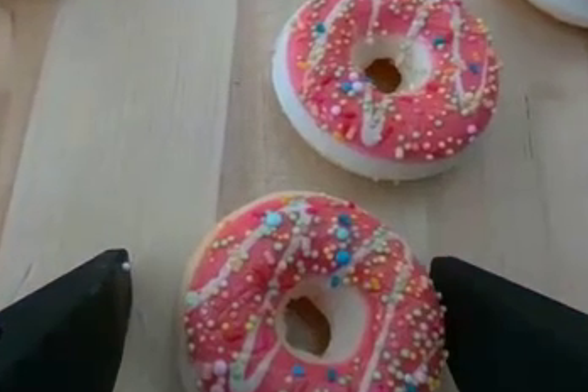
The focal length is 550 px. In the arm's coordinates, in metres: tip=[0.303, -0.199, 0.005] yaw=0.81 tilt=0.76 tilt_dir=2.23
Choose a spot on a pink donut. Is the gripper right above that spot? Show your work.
Pink donut: pixel (313, 325)
Where the gripper would land: (285, 279)
Offset right in the image ≈ 0.005 m
Offset up in the image ≈ -0.009 m
Image right, in the arm's axes = (cos(yaw), sin(yaw)) = (cos(0.81), sin(0.81)) = (0.689, 0.724)
Image up, in the arm's axes = (-sin(yaw), cos(yaw)) = (-0.724, 0.689)
Move = offset right × image right + offset up × image up = 0.005 × (0.689, 0.724) + (-0.009) × (-0.724, 0.689) = (0.010, -0.003) m
New position = tip + move = (0.303, -0.199) + (0.010, -0.003) = (0.313, -0.202) m
Distance to move = √(0.010² + (-0.003)²) = 0.010 m
Lined up (within 0.02 m)? 0.010 < 0.02, so yes
